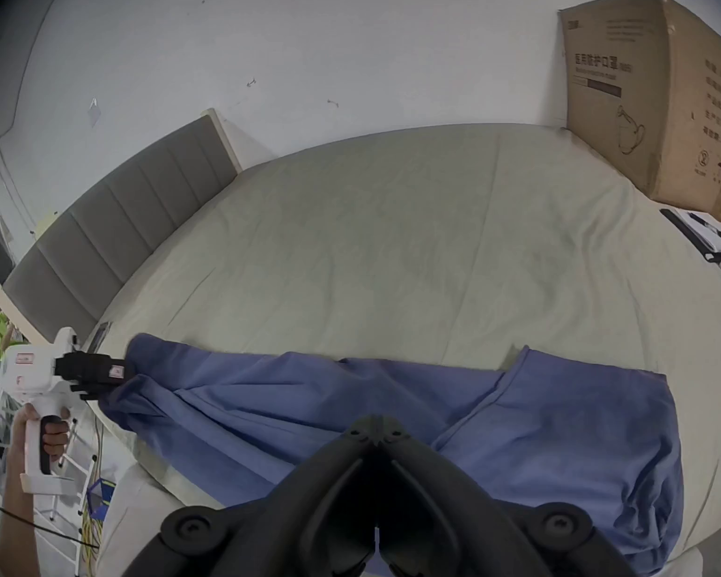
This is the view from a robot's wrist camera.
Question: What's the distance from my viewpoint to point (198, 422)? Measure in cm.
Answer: 22.3

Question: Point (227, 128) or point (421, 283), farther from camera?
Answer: point (227, 128)

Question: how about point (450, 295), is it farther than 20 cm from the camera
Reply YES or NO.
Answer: YES.

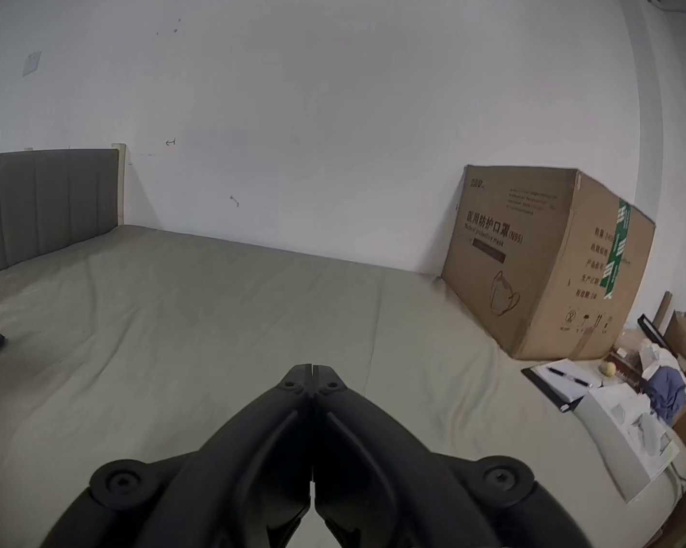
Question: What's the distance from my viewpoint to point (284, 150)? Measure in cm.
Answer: 97.1

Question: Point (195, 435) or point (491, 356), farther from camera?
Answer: point (491, 356)

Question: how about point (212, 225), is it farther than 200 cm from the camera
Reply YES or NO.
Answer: NO.

